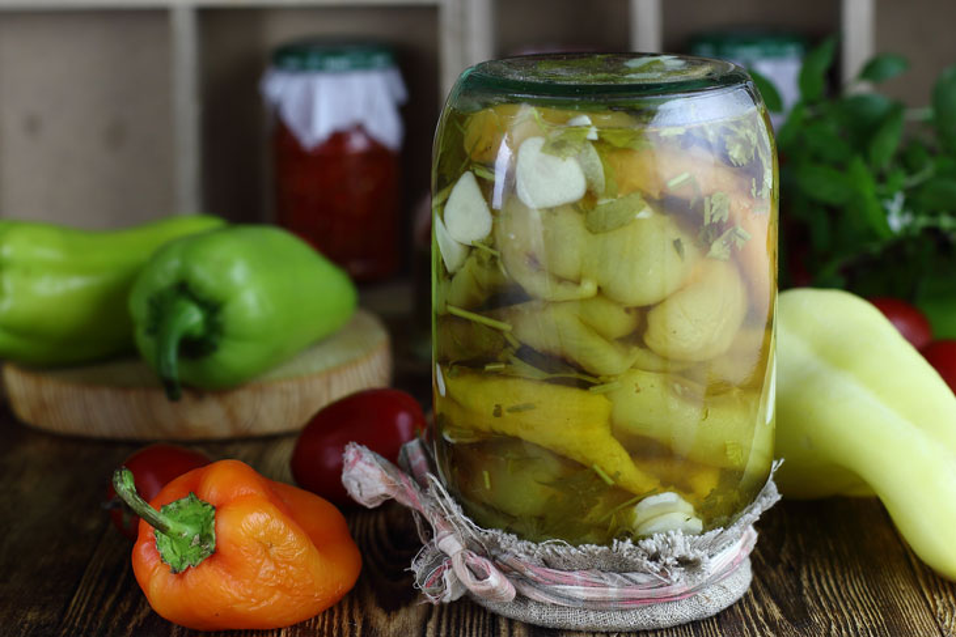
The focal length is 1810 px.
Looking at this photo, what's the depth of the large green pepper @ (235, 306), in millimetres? ~719 millimetres
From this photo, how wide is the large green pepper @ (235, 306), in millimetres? ~60 millimetres
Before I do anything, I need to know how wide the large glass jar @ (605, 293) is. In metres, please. ~0.101 metres
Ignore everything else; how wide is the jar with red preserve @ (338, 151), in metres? ~0.064 metres
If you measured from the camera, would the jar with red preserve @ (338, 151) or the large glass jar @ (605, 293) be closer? the large glass jar
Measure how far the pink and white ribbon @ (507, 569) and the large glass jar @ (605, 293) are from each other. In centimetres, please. ~9.5 centimetres
